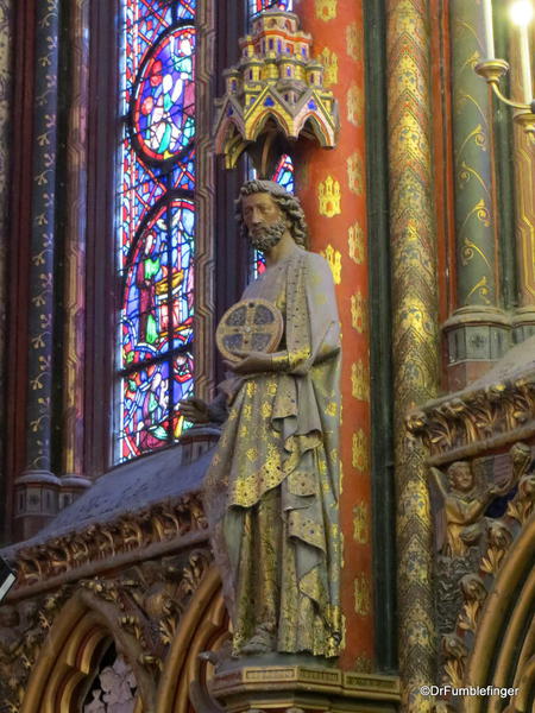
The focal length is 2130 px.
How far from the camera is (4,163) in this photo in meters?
13.4

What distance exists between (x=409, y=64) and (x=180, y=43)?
162 inches

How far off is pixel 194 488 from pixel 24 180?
347 cm

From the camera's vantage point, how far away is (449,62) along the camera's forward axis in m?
9.38

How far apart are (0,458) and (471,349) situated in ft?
15.6

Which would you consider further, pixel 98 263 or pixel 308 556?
pixel 98 263

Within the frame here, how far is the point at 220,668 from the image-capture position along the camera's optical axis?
8.38 m

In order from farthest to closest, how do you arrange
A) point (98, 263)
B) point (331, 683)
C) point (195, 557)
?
point (98, 263)
point (195, 557)
point (331, 683)

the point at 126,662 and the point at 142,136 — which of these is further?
the point at 142,136

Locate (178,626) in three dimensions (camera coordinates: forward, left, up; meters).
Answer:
(10.51, 0.44, -1.33)

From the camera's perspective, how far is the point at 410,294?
9000 mm

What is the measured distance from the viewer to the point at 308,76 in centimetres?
923

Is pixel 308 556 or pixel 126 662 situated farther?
pixel 126 662

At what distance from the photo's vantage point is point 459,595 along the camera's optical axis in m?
8.46

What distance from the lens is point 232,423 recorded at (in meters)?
8.52

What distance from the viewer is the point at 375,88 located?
9445 mm

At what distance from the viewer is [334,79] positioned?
9.37 metres

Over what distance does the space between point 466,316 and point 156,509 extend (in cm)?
262

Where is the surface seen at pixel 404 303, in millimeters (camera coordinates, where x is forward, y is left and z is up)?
(9000, -580, 223)

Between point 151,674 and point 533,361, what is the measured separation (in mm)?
3190

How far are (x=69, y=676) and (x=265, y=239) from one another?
11.6ft

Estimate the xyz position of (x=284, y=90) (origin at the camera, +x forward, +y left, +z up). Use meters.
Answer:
(9.11, -0.07, 1.14)

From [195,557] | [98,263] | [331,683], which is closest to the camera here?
[331,683]
